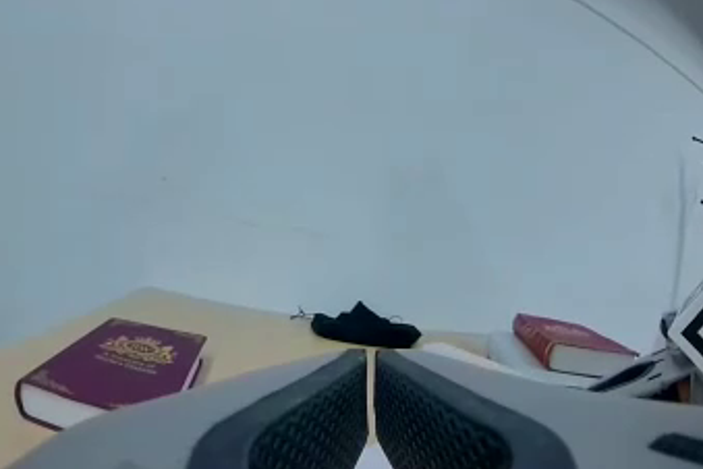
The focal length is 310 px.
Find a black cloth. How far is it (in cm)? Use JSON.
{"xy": [359, 326], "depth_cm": 70.1}
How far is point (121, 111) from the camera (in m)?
0.714
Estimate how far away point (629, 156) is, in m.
1.061
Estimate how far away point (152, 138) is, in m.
0.730
